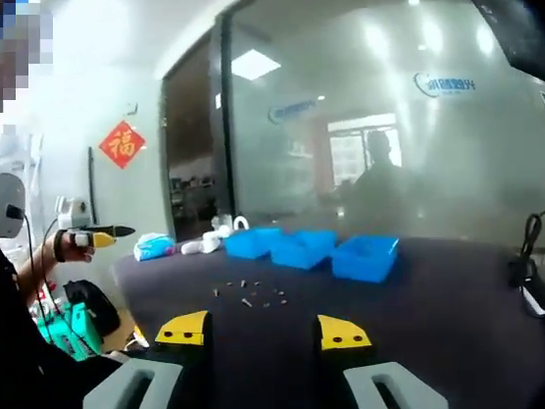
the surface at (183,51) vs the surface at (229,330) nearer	The surface at (229,330).
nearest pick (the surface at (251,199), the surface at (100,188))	The surface at (251,199).
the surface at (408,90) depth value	20.4 inches.
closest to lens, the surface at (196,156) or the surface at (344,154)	The surface at (344,154).
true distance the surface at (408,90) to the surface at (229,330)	32.2 inches.
